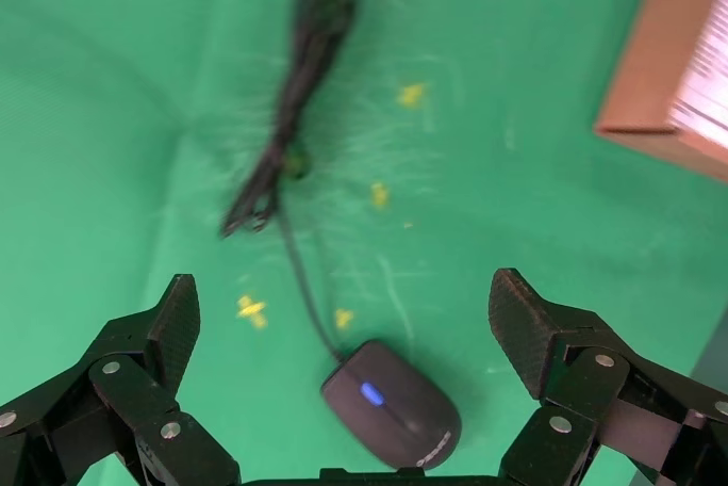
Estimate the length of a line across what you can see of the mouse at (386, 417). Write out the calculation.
Physical size ~ 5.9 cm
Edges: (361, 442), (427, 377)
Size in pixels = sqrt((427 - 361)**2 + (442 - 377)**2) = 93 px
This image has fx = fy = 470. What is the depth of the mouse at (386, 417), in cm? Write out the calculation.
Depth = focal length * physical size / size in pixels = 470 * 5.9 / 93 = 29.8 cm
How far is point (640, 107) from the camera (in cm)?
27.3
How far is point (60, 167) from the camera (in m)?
0.223
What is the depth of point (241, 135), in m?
0.242
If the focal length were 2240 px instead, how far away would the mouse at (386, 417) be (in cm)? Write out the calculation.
Depth = focal length * physical size / size in pixels = 2240 * 5.9 / 93 = 142.1 cm
